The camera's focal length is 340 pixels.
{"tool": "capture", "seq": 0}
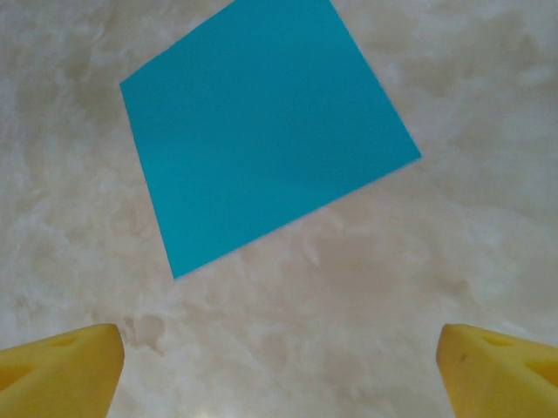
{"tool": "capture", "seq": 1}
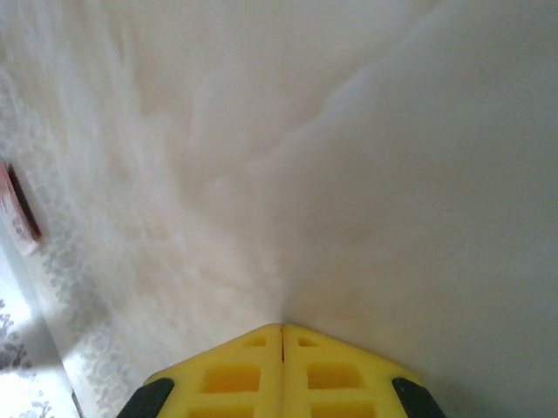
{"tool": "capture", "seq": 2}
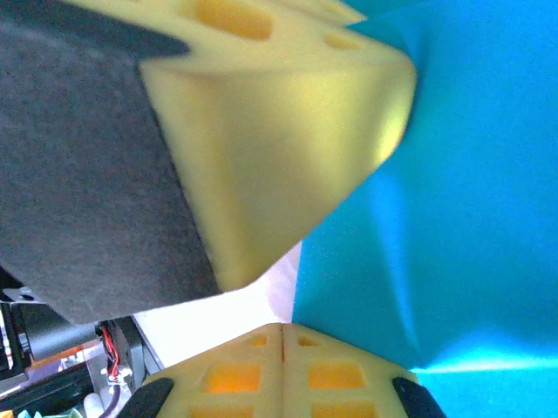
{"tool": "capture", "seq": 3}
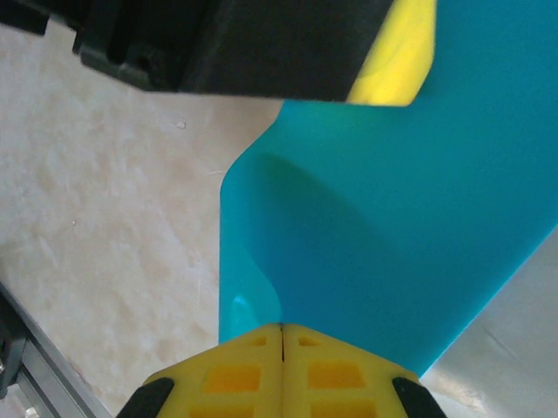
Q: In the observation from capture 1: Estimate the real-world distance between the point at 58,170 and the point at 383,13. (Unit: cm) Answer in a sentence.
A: The point at 58,170 and the point at 383,13 are 21.2 centimeters apart.
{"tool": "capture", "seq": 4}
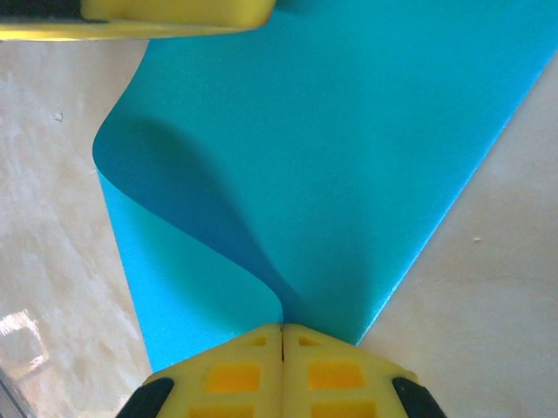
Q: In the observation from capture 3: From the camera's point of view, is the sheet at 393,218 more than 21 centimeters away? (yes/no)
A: No.
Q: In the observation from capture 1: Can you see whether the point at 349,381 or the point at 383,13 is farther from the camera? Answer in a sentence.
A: Out of the point at 349,381 and the point at 383,13, the one further from the camera is the point at 349,381.
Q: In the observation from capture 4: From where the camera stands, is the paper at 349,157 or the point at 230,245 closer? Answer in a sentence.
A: When the paper at 349,157 and the point at 230,245 are compared by distance to the camera, the closer is the paper at 349,157.
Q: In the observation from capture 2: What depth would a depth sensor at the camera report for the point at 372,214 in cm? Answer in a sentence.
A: The z-distance from the camera to the point at 372,214 is 6.5 centimeters.
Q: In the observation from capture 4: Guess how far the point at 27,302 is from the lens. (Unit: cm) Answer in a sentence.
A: The distance between the lens and the point at 27,302 is 18.4 centimeters.
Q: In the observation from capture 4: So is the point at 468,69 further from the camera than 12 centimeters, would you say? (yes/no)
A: No.
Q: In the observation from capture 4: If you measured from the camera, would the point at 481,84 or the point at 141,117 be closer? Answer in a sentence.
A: For the point at 481,84 versus the point at 141,117, closer to the camera is the point at 481,84.
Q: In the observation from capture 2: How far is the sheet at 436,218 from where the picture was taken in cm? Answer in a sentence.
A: The z-distance from the camera to the sheet at 436,218 is 5.6 centimeters.
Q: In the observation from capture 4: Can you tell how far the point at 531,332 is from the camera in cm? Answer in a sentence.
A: The point at 531,332 is at a depth of 6.5 centimeters.
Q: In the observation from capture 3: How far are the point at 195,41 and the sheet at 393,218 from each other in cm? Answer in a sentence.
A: The real-world distance between the point at 195,41 and the sheet at 393,218 is approximately 8.6 centimeters.
